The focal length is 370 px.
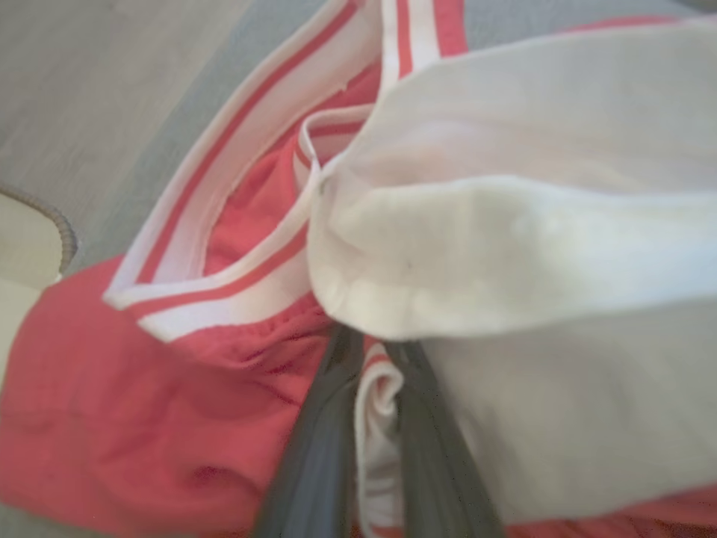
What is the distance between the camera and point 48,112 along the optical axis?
1.882 ft

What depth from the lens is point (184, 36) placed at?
0.634 meters

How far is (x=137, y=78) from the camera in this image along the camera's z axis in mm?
603

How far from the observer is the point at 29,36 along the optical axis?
0.616 meters

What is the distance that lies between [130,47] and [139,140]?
185 mm

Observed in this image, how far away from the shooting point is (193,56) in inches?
24.66

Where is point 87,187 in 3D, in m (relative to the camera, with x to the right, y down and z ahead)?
(-0.394, -0.119, 0.540)

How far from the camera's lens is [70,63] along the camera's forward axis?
0.603 metres

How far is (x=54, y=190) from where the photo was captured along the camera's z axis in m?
0.534

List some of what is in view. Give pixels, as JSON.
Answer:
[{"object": "garment", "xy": [119, 418]}]

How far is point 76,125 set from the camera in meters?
0.570

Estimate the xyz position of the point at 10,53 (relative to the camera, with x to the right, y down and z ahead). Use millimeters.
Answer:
(-577, -358, 604)
